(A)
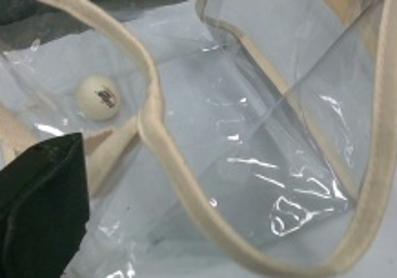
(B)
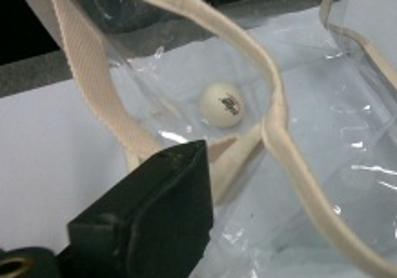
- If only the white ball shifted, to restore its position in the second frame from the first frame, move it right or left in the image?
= right
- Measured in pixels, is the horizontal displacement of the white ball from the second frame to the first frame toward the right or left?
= left
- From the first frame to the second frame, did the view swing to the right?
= no
